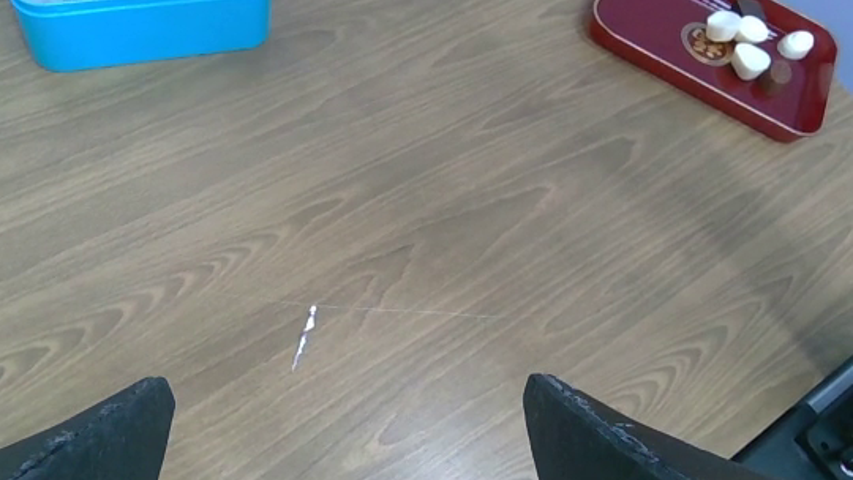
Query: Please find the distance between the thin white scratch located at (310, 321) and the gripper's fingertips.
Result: 277 mm
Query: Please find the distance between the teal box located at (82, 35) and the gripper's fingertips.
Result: 408 mm
